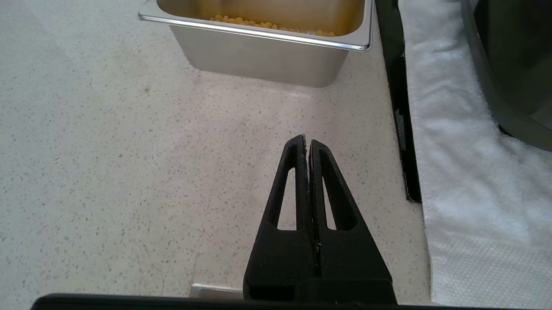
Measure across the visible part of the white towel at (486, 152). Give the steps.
Physical size: about 12.4 cm
Endpoints: (417, 161), (535, 147)
Apparent size = sqrt((535 - 417)^2 + (161 - 147)^2) = 119 px
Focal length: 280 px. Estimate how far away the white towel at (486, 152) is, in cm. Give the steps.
Distance from the camera = focal length * physical size / apparent size = 280 * 12.4 / 119 = 29.2 cm
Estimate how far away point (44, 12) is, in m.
0.404
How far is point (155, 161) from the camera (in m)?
0.288
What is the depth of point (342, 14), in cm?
31.9
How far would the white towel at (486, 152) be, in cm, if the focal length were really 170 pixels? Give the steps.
Distance from the camera = focal length * physical size / apparent size = 170 * 12.4 / 119 = 17.7 cm
